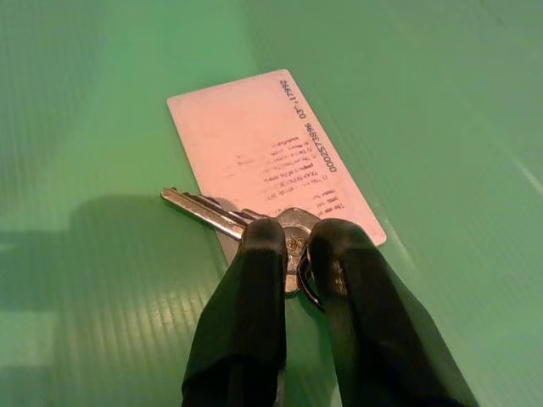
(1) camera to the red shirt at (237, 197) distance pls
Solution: not in view
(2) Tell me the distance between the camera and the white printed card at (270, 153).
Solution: 13.0 centimeters
